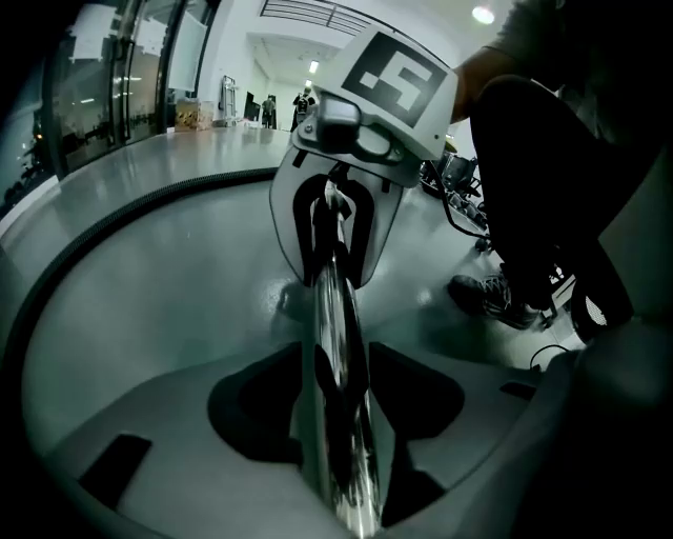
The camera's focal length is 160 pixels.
* **sensor-to-spot at pixel (242,283) distance:** 199 millimetres.
* **the spot at pixel (274,308) depth estimate:** 191 millimetres.
* **proximity winner the spot at pixel (209,184) vs the spot at pixel (298,173):** The spot at pixel (298,173).
* **the spot at pixel (261,222) depth estimate:** 303 millimetres.
* **depth at the spot at pixel (424,311):** 269 millimetres.
* **line length the spot at pixel (298,173) to the spot at pixel (261,222):** 225 millimetres.
* **real distance the spot at pixel (424,311) to the spot at pixel (242,283):** 309 millimetres.
* **the spot at pixel (419,331) range from camera:** 234 millimetres.
